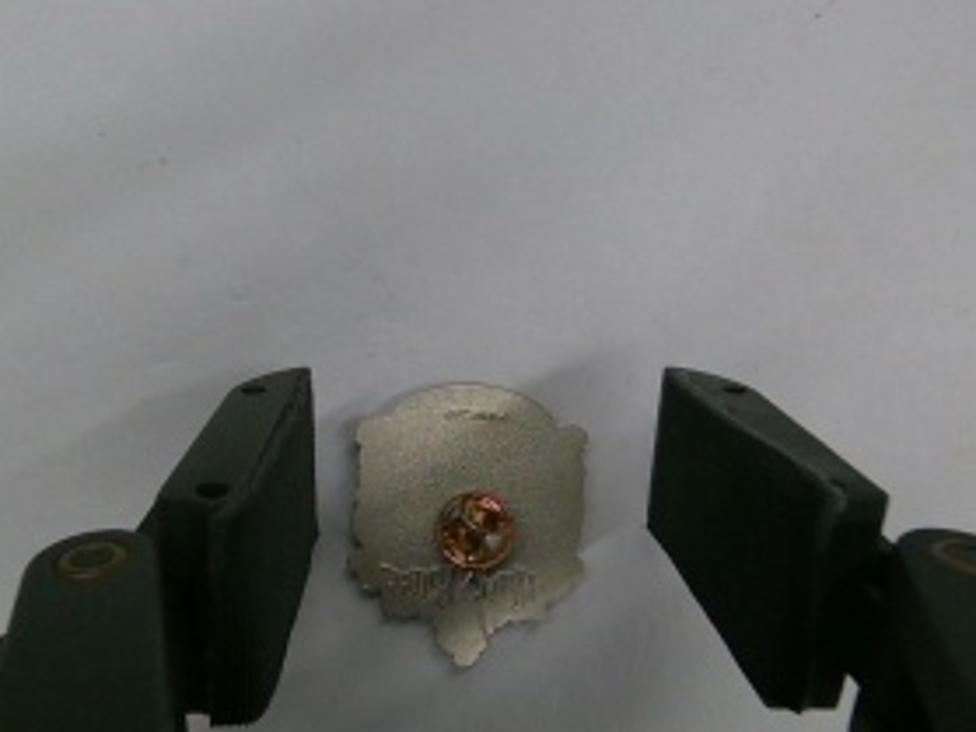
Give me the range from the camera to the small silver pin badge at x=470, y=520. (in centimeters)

11.2 centimeters.

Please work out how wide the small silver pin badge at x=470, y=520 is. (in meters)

0.034 meters.

